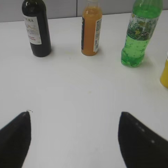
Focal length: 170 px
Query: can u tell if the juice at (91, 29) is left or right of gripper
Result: Right, I think.
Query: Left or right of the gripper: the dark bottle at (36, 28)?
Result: Left, I think.
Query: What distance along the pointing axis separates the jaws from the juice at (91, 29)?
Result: The juice at (91, 29) is 36.1 cm ahead.
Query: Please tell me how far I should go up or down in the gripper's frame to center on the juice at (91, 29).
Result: It's 3.6 cm up.
